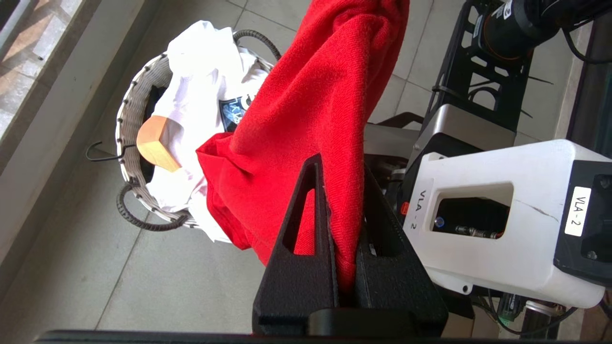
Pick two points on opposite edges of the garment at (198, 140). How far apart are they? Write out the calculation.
Physical span ≈ 37.8 cm
Edges: (183, 209), (225, 28)
Span in pixels = sqrt((225 - 183)^2 + (209 - 28)^2) = 186 px
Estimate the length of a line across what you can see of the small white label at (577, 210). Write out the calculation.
Physical span ≈ 4.1 cm
Edges: (572, 235), (583, 187)
Span in pixels = sqrt((583 - 572)^2 + (235 - 187)^2) = 49 px
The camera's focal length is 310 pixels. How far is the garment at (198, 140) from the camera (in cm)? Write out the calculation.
Distance = focal length * physical span / span in pixels = 310 * 37.8 / 186 = 63.0 cm
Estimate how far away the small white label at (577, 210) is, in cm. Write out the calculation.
Distance = focal length * physical span / span in pixels = 310 * 4.1 / 49 = 25.9 cm
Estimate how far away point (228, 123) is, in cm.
62.8
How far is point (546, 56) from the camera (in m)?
1.201
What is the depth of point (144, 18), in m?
0.949
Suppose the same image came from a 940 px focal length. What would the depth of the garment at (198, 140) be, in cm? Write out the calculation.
Distance = focal length * physical span / span in pixels = 940 * 37.8 / 186 = 191.0 cm
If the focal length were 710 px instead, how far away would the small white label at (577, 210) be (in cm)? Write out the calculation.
Distance = focal length * physical span / span in pixels = 710 * 4.1 / 49 = 59.4 cm
